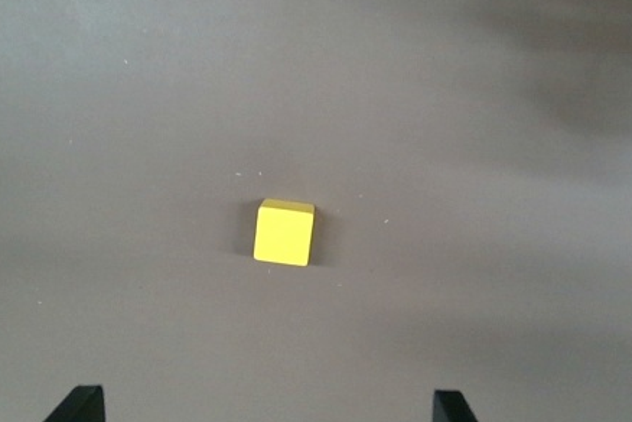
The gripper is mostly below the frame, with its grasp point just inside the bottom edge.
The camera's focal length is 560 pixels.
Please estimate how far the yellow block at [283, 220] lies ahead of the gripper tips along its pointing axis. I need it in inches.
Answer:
13.5in ahead.
